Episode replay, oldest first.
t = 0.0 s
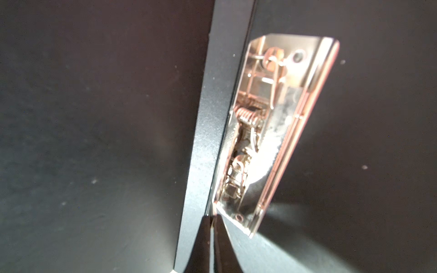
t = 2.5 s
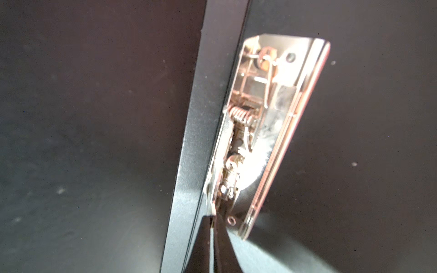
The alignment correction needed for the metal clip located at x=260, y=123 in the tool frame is 3cm to the right and 6cm up.
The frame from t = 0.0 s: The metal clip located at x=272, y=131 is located 6cm from the end effector's fingertips.
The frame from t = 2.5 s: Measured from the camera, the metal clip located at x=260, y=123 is 8cm away.
